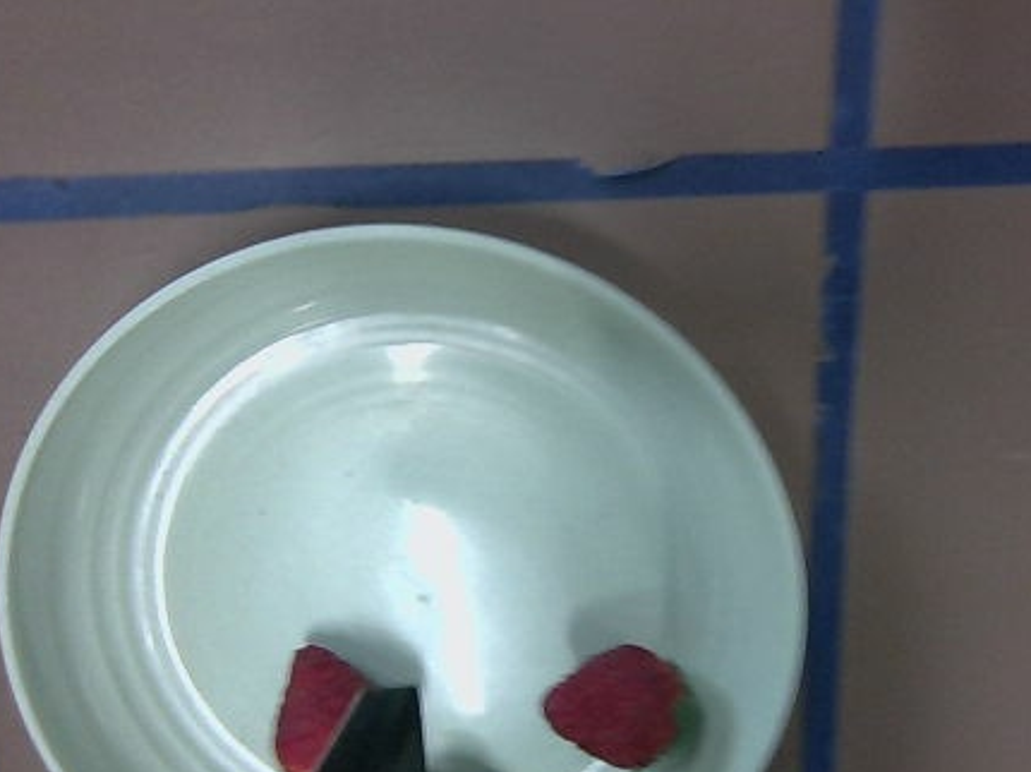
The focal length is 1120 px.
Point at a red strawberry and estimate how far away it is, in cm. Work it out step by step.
Pixel: (617, 708)
Edges: (574, 673), (675, 737)
Apparent size = √((675 − 574)² + (737 − 673)²) = 120 px
Real size ≈ 3.0 cm
Distance from the camera = focal length × real size ÷ apparent size = 1120 × 3.0 ÷ 120 = 28.0 cm
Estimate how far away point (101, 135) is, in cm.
25.7
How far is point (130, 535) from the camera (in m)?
0.28
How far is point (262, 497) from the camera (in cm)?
27.7
